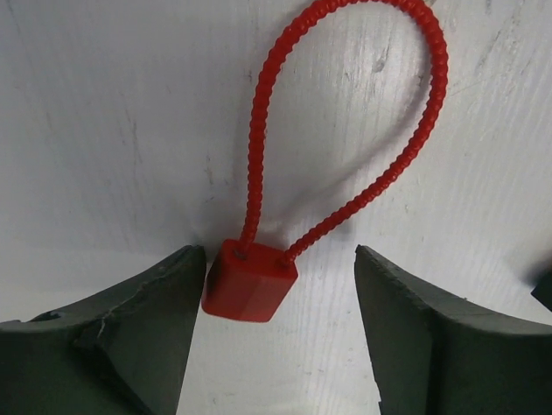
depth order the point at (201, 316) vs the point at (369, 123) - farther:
the point at (201, 316)
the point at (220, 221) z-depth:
144 mm
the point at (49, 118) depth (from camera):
115 mm
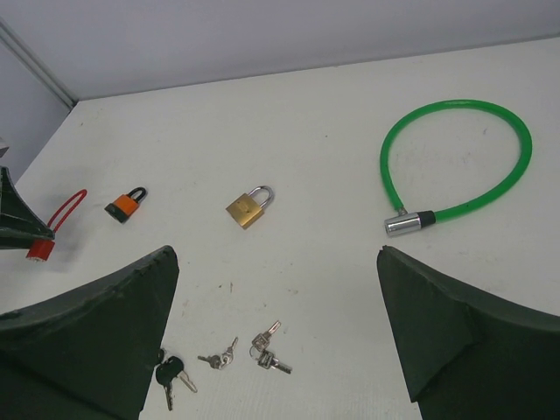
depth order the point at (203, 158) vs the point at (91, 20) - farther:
the point at (91, 20)
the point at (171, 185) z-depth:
600 mm
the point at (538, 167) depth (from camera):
421 mm
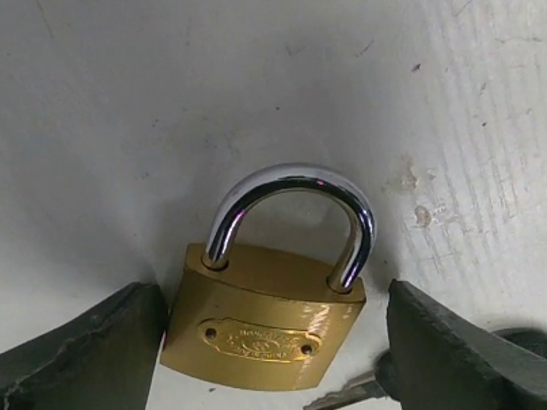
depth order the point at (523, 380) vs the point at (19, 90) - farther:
the point at (19, 90)
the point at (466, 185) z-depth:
130 mm
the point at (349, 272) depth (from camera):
133 mm
